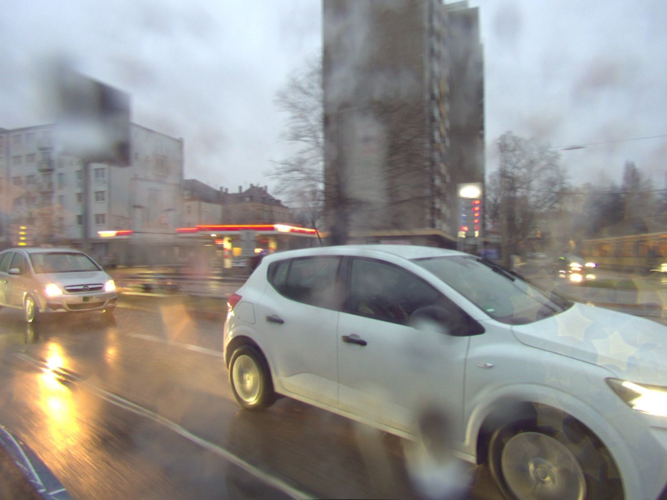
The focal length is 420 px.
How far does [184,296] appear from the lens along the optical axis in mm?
12887

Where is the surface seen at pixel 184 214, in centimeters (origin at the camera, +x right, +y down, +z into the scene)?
(-461, -108, 1322)

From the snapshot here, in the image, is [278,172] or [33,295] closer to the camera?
[33,295]

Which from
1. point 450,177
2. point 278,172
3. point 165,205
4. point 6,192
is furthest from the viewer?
point 6,192

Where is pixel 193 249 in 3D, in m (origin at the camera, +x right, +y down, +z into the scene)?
(-4.38, -0.03, 13.28)

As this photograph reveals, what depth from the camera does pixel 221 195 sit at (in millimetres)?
13456

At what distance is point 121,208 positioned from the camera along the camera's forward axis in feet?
41.1

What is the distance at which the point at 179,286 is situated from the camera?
13.1m

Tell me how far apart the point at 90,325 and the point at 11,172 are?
60971 millimetres

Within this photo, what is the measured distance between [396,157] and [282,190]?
22.0 metres

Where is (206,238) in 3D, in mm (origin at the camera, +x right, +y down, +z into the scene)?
(-4003, -341, 13394)

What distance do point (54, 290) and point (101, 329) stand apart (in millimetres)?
2764

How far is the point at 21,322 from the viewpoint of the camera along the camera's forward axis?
929 centimetres

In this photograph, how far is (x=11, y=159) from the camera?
58766mm

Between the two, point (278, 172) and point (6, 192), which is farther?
point (6, 192)

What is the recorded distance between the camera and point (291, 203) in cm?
2994

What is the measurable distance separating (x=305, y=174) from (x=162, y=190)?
1680 cm

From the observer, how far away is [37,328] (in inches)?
372

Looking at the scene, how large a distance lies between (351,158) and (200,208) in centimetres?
717

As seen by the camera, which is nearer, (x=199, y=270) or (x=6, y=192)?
(x=199, y=270)

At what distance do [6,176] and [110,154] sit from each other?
6125 cm

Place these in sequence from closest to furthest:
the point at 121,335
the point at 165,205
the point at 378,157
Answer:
the point at 378,157
the point at 121,335
the point at 165,205

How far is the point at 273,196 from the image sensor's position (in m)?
26.3
